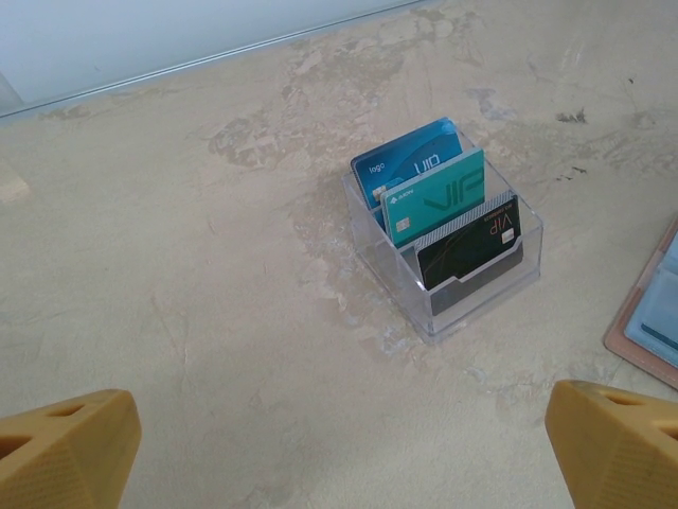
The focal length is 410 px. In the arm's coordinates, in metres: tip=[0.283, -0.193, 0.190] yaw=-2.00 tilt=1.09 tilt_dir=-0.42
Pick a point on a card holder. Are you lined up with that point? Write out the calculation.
Card holder: at (648, 318)
Spot straight below the gripper: (345, 494)
Gap right in the image: about 0.203 m
Gap up in the image: about 0.100 m
Image right, in the arm's axes = (cos(yaw), sin(yaw)) = (cos(-2.00), sin(-2.00)) = (-0.416, -0.909)
Image up, in the arm's axes = (-sin(yaw), cos(yaw)) = (0.909, -0.416)
Move = gap right * image right + gap up * image up = 0.203 * (-0.416, -0.909) + 0.100 * (0.909, -0.416) = (0.006, -0.226) m
Goal = tip + move = (0.283, -0.193) + (0.006, -0.226) = (0.289, -0.419) m
Length of the move = sqrt(0.006^2 + (-0.226)^2) = 0.226 m
Lined up (within 0.02 m)? 0.226 >= 0.02, so no
